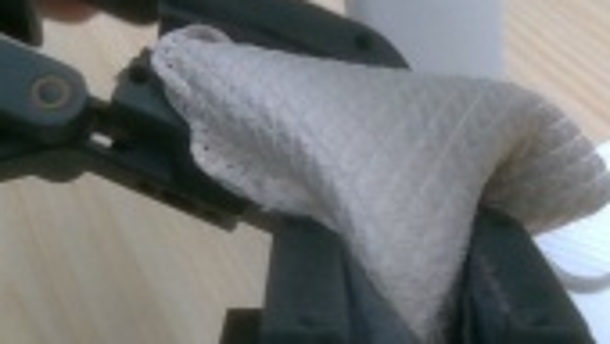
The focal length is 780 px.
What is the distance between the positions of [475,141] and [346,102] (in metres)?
0.016

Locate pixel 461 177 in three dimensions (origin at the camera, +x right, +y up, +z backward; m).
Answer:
(0.018, -0.001, -0.092)

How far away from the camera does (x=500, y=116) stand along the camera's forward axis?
0.097 metres

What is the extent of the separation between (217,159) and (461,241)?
0.097ft

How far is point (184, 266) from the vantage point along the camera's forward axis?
0.861 feet

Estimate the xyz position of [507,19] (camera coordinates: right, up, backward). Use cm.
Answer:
(9.1, 6.8, -35.3)

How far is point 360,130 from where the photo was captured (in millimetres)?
92

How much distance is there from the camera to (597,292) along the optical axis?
22.7cm

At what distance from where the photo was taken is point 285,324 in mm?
73

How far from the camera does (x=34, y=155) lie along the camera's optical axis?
0.107m

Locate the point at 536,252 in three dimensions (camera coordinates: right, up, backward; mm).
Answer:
(27, -9, -89)

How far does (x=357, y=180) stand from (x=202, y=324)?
169 mm

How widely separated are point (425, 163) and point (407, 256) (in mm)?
12

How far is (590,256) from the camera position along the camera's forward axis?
9.11 inches

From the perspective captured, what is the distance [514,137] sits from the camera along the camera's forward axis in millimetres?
99

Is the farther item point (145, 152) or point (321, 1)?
point (321, 1)

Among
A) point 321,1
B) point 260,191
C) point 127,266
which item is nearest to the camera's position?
point 260,191

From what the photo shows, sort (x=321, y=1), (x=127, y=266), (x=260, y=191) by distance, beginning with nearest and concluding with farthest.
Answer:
(x=260, y=191) < (x=127, y=266) < (x=321, y=1)

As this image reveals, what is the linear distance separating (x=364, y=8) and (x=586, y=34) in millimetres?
208

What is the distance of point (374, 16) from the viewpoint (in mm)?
169

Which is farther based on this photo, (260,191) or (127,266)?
(127,266)
